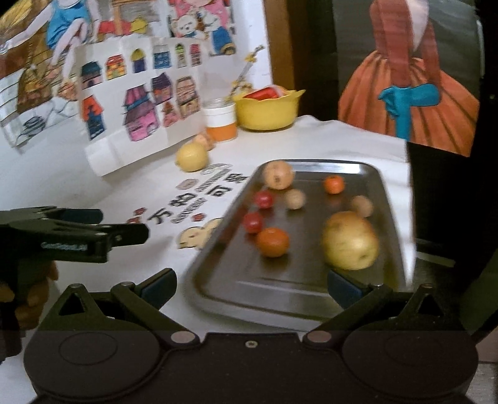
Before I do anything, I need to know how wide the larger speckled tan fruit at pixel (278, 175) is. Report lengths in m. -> Roughly 0.047 metres.
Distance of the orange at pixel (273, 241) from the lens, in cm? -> Roughly 22.3 centimetres.
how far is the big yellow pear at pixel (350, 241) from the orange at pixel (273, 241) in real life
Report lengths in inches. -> Roughly 3.0 inches.
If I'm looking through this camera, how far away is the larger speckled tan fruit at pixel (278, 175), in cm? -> Roughly 32.6 centimetres.
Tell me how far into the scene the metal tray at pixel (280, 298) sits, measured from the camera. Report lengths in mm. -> Roughly 192 millimetres.
